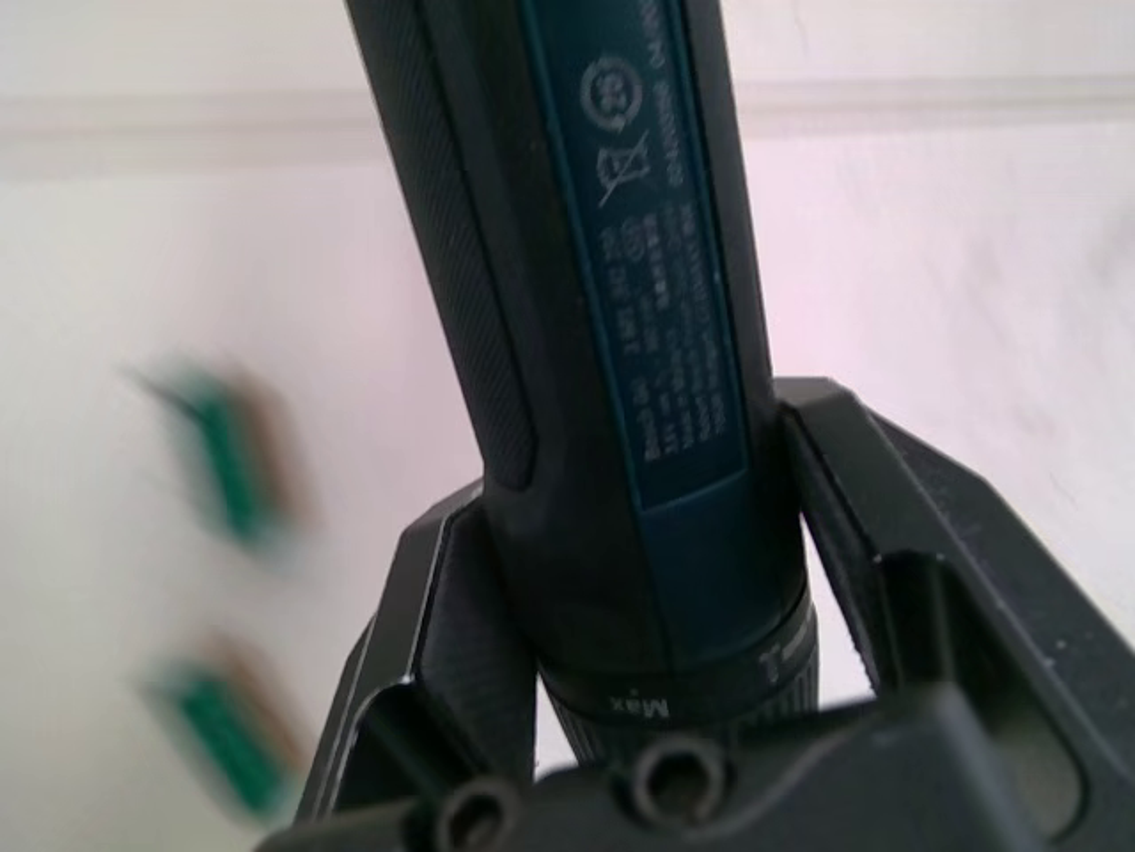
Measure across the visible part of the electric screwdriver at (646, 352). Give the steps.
Actual span ≈ 3.0 cm
Opposite edges: (459, 382), (763, 334)
Span in the image = sqrt((763 - 459)^2 + (382 - 334)^2) = 308 px
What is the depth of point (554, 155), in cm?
5.6
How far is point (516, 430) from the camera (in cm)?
6.7
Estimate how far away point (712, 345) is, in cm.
6.4
